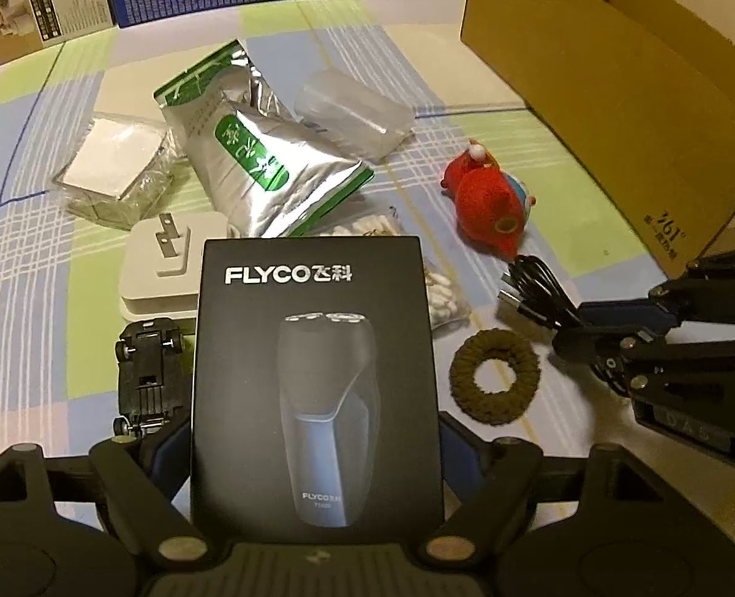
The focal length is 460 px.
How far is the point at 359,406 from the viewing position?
0.14 metres

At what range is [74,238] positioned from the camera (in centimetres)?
24.7

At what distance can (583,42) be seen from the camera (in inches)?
10.85

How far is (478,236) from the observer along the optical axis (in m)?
0.26

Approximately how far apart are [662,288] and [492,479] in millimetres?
156

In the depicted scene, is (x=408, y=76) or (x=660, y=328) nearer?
(x=660, y=328)

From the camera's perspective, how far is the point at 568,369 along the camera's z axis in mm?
229

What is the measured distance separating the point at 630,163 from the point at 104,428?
365mm

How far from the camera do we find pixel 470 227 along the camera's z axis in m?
0.25

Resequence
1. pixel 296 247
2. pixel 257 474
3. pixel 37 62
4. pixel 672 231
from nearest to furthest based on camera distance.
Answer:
pixel 257 474, pixel 296 247, pixel 672 231, pixel 37 62

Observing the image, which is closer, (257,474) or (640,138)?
(257,474)

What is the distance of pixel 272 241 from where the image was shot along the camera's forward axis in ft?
0.51

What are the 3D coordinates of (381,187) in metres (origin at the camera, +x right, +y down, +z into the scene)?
(0.010, -0.072, 0.292)

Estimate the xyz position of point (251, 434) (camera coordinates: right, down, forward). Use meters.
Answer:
(-0.035, 0.041, 0.131)

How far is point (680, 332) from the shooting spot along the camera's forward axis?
255 millimetres

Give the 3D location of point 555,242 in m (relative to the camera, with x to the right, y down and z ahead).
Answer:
(0.124, -0.037, 0.281)

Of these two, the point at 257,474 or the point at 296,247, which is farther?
the point at 296,247

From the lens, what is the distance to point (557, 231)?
0.943 ft

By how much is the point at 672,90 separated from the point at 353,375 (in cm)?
26.4

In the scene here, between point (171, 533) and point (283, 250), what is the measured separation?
0.11m

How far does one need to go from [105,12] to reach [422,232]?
0.46 m

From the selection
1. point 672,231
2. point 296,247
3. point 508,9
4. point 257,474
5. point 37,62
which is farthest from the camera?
point 37,62

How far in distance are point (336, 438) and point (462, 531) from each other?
0.07 metres
